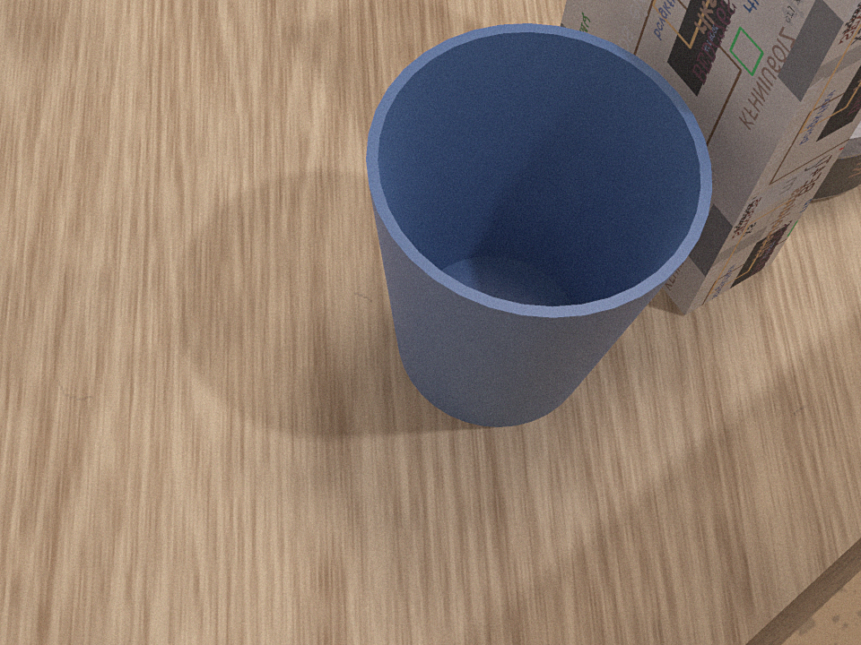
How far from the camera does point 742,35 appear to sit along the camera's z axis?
346mm

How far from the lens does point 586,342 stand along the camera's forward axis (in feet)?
1.15

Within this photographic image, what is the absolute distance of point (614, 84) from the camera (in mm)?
370

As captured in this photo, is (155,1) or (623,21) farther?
(155,1)

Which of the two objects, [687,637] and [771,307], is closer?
[687,637]

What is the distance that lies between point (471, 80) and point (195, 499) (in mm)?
150

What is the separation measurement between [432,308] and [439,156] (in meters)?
0.07

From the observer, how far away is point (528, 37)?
1.197 feet

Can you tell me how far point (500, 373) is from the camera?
1.213 feet

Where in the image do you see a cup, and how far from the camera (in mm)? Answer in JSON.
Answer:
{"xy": [527, 211], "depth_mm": 426}

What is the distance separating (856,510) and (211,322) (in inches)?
8.40

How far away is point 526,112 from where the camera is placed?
38.9 cm

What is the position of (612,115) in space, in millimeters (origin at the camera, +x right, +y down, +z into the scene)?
(51, -59, 378)

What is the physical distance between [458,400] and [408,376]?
29 millimetres

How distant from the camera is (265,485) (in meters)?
0.41

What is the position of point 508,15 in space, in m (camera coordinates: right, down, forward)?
(0.029, -0.114, 0.498)

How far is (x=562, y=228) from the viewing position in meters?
0.42

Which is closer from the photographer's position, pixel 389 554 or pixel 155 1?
pixel 389 554
